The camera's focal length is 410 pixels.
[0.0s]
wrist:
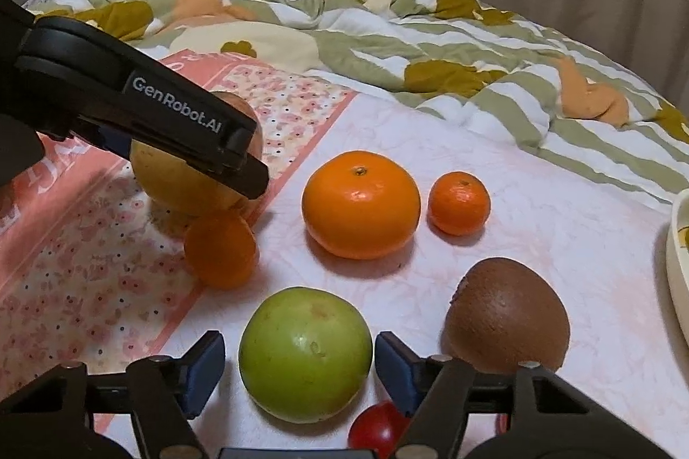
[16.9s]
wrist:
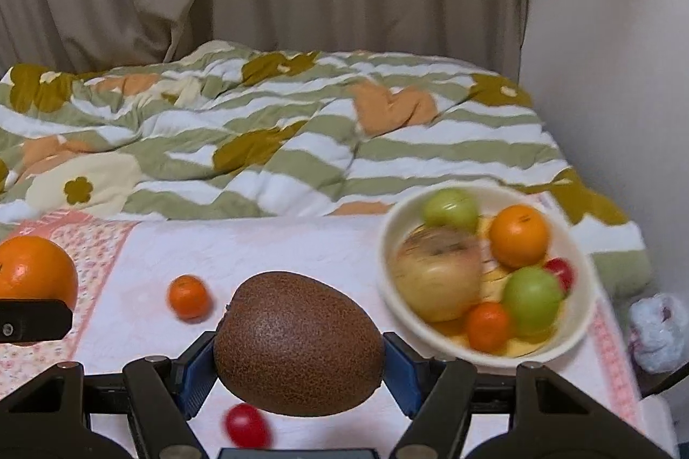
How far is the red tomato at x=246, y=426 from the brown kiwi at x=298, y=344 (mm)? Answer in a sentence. They're about 153 mm apart.
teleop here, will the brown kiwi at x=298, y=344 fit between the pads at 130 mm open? Yes.
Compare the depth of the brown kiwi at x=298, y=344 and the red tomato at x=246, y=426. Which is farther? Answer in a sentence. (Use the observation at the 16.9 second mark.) I think the red tomato.
